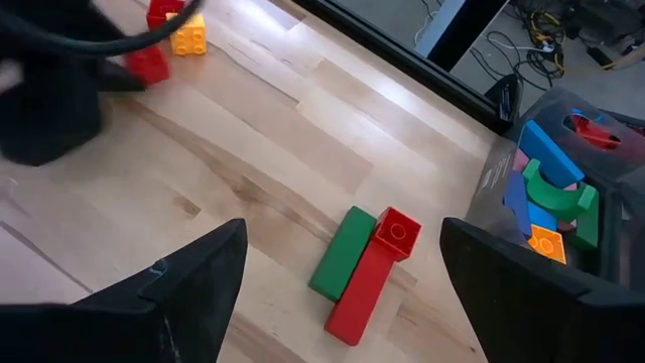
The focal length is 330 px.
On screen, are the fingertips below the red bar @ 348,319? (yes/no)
No.
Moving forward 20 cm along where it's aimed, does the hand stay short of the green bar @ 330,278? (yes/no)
no
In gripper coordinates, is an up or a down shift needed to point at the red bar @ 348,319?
In the gripper's own frame, the vertical direction toward the red bar @ 348,319 is down.
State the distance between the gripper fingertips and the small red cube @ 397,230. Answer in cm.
Looks like 17.1 cm.
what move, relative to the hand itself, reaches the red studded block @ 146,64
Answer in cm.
16.4 cm to the left, 4.9 cm up and 20.5 cm forward in the gripper frame.
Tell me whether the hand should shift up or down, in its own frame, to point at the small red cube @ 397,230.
To aim directly at the small red cube @ 397,230, the end effector must shift, in its own frame, down.
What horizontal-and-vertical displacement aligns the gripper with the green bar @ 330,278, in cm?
Translate 0.4 cm to the left and 9.9 cm down.
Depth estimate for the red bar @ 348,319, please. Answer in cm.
23.2 cm, roughly.
